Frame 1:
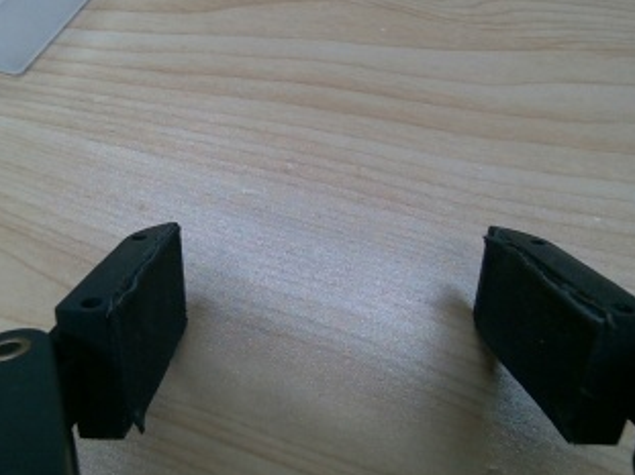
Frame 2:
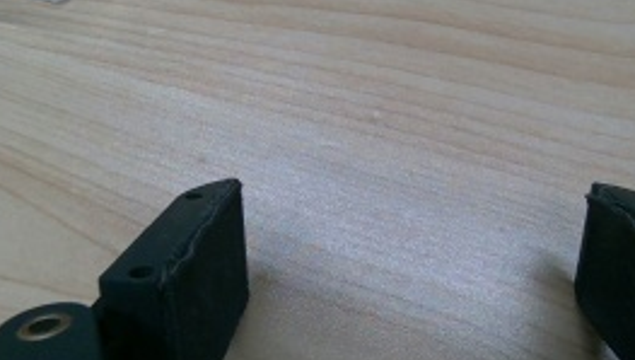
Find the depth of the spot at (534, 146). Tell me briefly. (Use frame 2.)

The depth is 4.7 inches.

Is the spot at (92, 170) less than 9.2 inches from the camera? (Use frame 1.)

Yes.

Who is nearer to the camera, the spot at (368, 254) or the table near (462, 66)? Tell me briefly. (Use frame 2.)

Pretty sure it's the spot at (368, 254).

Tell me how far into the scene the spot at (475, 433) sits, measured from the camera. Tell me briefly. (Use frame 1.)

Close to 3.7 inches.

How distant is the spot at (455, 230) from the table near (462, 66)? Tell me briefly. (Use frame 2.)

They're about 1.8 inches apart.

